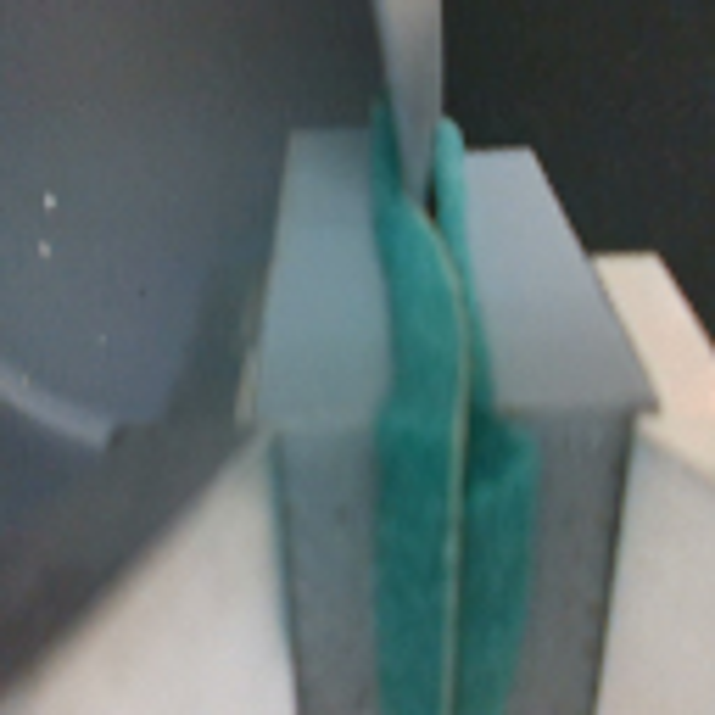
Question: Is the spot at pixel <656, 136> in excess of 500 mm from the lens? (yes/no)
Answer: No

Question: Determine whether the spot at pixel <712, 187> is positioned at a distance of less than 100 mm from the camera. (yes/no)
Answer: No

Question: Please tell me the depth of the spot at pixel <689, 187> as seen from the camera.
Answer: Roughly 239 mm

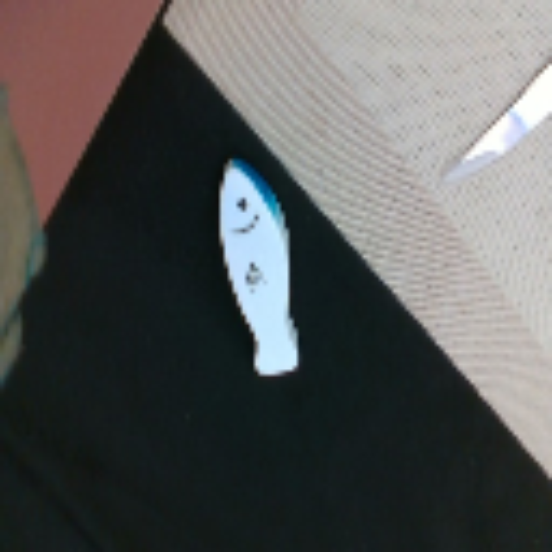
Question: Is the spot at pixel <148, 467> in excess of 160 mm from the lens? (yes/no)
Answer: Yes

Question: Determine whether the spot at pixel <511, 373> is positioned at a distance of less than 610 mm from the camera. (yes/no)
Answer: Yes

Question: Please tell me the depth of the spot at pixel <385, 235> as seen from the camera.
Answer: Roughly 262 mm

